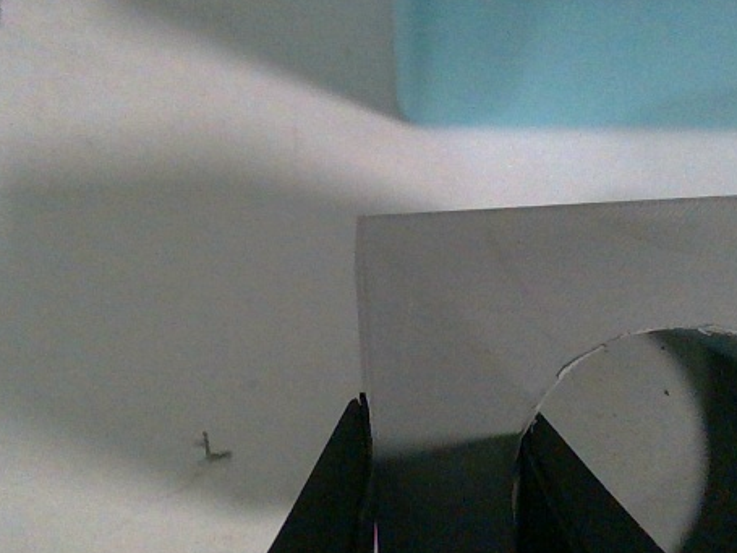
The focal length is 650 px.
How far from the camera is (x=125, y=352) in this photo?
8.70 inches

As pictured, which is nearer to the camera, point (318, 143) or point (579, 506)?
point (579, 506)

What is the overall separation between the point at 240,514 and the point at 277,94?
0.494 feet

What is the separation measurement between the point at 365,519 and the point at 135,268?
0.576 ft

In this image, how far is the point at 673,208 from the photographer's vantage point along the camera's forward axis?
9.9 centimetres

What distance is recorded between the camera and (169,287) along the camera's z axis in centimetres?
22.7

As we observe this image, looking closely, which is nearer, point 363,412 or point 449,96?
point 363,412

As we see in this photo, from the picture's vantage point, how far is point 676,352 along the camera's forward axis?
0.11m

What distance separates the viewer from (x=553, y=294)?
0.10 metres

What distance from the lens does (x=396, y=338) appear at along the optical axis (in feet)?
0.31

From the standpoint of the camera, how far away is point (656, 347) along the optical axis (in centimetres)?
11.1

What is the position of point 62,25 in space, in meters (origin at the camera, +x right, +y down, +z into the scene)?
(-0.120, -0.098, 0.252)

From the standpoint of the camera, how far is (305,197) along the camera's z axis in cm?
23.6

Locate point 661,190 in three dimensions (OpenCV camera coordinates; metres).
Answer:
(0.109, -0.032, 0.238)

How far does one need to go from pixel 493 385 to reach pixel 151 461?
15.6cm

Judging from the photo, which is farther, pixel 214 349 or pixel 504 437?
pixel 214 349

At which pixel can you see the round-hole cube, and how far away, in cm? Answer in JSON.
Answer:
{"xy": [582, 297], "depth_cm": 9.6}

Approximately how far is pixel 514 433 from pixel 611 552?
2.2cm
